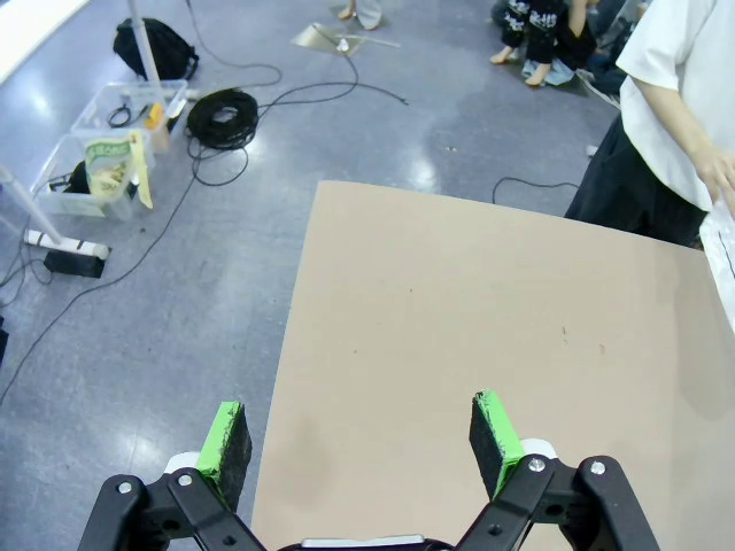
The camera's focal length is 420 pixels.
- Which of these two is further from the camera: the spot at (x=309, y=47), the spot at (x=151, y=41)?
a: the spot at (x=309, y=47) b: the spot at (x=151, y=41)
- a
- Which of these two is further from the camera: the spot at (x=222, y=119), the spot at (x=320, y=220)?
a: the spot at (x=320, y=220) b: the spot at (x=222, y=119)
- b
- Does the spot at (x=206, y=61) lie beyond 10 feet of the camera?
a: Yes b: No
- b
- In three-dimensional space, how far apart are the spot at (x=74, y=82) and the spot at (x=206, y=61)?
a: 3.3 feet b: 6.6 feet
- a
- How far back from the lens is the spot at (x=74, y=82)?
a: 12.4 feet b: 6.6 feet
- b
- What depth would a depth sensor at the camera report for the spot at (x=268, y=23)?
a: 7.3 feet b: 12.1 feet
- a
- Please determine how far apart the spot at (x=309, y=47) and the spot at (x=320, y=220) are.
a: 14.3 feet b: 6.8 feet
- b
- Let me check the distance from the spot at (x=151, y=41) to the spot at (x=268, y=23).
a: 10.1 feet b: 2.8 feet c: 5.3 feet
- b
